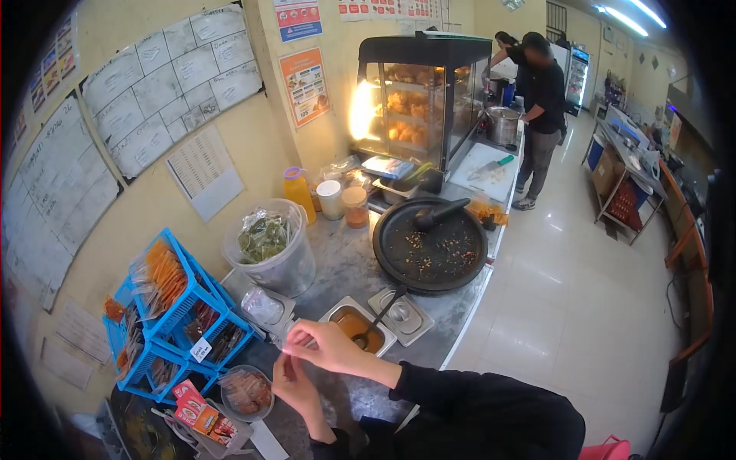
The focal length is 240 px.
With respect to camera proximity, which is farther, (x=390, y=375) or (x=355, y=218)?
(x=355, y=218)

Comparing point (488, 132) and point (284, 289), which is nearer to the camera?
point (284, 289)

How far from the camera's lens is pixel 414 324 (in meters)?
0.607

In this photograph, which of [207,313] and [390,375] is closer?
[390,375]

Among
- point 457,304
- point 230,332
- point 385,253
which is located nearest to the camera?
point 230,332

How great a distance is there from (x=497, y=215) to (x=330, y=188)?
25.74 inches

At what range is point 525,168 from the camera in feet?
5.874

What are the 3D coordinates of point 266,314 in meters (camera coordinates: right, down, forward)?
(-0.264, 0.238, 0.583)

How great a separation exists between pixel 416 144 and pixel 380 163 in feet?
0.547

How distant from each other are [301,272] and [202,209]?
1.438 feet

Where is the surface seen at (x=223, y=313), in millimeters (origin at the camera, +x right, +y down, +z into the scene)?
(-340, 207, 478)

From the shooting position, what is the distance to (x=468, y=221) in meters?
0.772

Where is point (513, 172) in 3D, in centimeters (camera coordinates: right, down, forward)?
(75.6, -27.7, 99.1)

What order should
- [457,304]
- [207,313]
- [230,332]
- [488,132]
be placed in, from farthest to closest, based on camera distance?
[488,132], [457,304], [230,332], [207,313]

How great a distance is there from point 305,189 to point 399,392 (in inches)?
27.51

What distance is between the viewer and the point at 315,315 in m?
0.674

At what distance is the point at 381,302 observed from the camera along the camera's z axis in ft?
2.175

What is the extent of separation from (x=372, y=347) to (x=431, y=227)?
0.449 m

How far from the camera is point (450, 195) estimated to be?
963 mm

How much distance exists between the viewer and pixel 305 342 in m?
0.371

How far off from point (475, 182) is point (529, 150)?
1.172 m

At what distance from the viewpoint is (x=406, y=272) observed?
0.682 meters

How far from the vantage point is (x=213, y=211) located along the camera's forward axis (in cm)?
74.6
